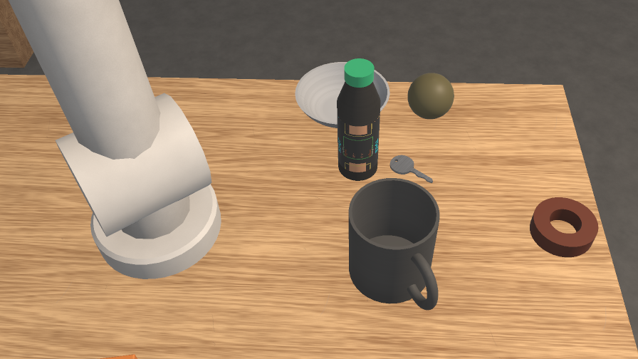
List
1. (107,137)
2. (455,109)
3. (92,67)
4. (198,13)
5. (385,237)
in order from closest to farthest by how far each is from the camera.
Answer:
(92,67)
(107,137)
(385,237)
(455,109)
(198,13)

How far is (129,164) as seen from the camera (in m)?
0.544

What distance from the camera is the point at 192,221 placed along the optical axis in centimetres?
63.4

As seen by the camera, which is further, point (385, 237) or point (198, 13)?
point (198, 13)

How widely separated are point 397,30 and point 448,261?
188.8 cm

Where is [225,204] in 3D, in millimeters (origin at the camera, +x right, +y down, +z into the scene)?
(-106, 29, 693)

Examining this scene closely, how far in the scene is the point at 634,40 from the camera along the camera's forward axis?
2.294m

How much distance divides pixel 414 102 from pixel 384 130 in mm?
50

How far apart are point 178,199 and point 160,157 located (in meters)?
0.058

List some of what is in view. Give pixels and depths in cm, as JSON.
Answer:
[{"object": "ball", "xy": [431, 95], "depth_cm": 72.9}, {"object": "key", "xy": [406, 167], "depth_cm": 71.5}, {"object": "mug", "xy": [394, 225], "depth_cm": 63.7}]

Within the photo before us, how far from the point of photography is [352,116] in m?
0.633

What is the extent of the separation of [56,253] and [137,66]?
25.6 cm

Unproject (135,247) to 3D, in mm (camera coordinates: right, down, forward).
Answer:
(-184, 68, 616)

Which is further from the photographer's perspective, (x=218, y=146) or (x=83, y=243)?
(x=218, y=146)

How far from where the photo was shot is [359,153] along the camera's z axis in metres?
0.673

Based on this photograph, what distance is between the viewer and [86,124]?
51.8cm

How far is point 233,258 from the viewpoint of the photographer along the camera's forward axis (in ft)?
2.113

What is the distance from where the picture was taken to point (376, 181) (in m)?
0.584
